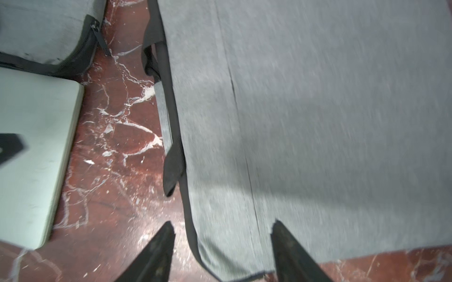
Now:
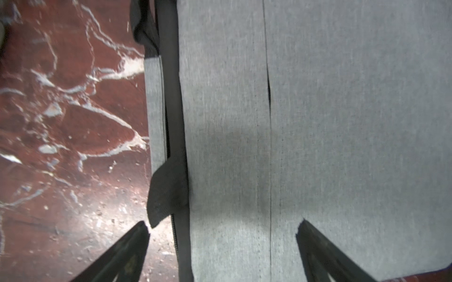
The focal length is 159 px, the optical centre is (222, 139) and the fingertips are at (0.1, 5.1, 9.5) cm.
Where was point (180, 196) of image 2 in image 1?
[179, 168]
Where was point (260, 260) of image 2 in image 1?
[248, 218]
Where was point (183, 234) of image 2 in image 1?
[184, 196]
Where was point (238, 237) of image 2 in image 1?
[227, 198]
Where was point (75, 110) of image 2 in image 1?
[119, 127]
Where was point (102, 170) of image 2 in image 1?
[137, 163]
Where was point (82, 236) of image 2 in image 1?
[128, 210]
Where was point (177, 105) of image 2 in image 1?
[173, 108]
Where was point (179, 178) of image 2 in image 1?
[177, 156]
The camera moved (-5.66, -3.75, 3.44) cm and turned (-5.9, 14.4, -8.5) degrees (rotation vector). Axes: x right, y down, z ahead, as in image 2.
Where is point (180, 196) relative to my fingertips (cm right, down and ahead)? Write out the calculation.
Same point in image 1: (179, 168)
Lens distortion: small
Without the rotation = (179, 168) rotated by (5.9, -14.4, 8.5) degrees = (130, 143)
Shift in y = 143 − 196 = -53 px
Pixels from centre = 143 − 139 = 4 px
Depth = (focal length × move down − pixels from centre × move ahead) ÷ shift = (159 × (-3.75) − 4 × 3.44) ÷ (-53) = (-596.25 − 13.76) ÷ (-53) = -610.01 ÷ (-53) = 11.5 cm
Right of the camera ≈ -3.0 cm
Down from the camera ≈ 3.9 cm
Offset = (right, down, depth) − fingertips = (-3.0, 3.9, 11.5) − (0.1, 5.1, 9.5) = (-3.1, -1.2, 2.0) cm
Between the fingers? no
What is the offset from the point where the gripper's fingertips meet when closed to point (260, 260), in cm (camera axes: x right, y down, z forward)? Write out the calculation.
Same point in image 1: (248, 218)
Lens distortion: small
Without the rotation = (248, 218) rotated by (5.9, -14.4, 8.5) degrees = (197, 198)
Shift in x = 197 − 260 = -63 px
Pixels from centre = 197 − 222 = -25 px
Depth = (focal length × move right − pixels from centre × move ahead) ÷ shift = (159 × (-5.66) − (-25) × 3.44) ÷ (-63) = (-899.94 − (-86)) ÷ (-63) = -813.94 ÷ (-63) = 12.9 cm
Right of the camera ≈ 3.1 cm
Down from the camera ≈ 9.2 cm
Offset = (right, down, depth) − fingertips = (3.1, 9.2, 12.9) − (0.1, 5.1, 9.5) = (3.0, 4.1, 3.4) cm
Between the fingers? no
